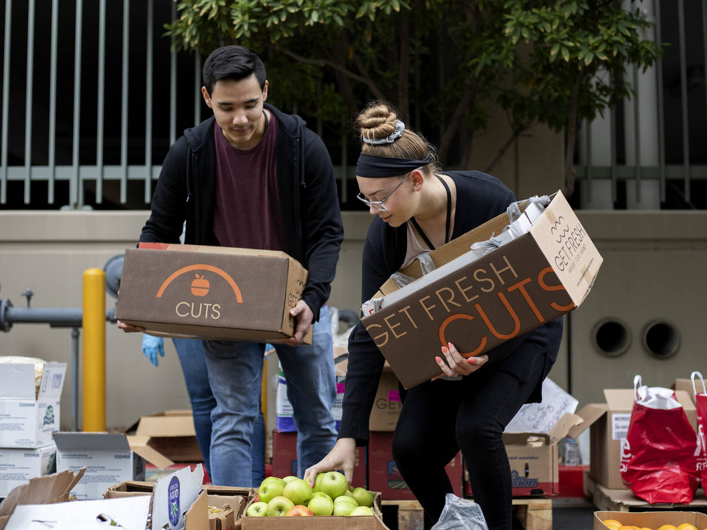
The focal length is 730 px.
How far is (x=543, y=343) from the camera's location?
2276 millimetres

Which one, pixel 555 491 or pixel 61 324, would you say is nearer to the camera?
pixel 555 491

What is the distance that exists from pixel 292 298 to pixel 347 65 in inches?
137

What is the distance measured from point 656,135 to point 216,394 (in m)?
4.60

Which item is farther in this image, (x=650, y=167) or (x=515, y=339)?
(x=650, y=167)

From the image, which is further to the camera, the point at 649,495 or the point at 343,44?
the point at 343,44

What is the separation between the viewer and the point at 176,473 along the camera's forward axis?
1843 mm

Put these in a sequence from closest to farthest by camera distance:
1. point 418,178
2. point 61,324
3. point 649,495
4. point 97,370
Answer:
1. point 418,178
2. point 649,495
3. point 97,370
4. point 61,324

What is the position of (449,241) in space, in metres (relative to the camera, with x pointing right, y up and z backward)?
(0.30, 0.07, -2.27)

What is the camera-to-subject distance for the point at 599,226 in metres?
5.48

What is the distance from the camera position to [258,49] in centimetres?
484

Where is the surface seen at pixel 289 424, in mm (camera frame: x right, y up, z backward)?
(-308, -768, -3517)

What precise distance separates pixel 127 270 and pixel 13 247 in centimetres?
346

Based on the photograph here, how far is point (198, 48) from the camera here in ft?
16.3

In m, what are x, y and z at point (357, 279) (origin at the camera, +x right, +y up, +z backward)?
(0.03, -0.11, -5.43)

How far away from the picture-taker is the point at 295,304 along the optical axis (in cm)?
244

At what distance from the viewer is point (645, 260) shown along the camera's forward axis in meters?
5.53

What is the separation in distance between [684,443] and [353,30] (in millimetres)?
3193

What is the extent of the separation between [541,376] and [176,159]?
4.80 ft

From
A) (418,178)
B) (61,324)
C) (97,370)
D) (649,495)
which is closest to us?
(418,178)

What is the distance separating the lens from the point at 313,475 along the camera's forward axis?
2.15 metres

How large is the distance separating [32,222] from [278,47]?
224cm

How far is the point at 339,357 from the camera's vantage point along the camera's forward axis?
3.69 metres
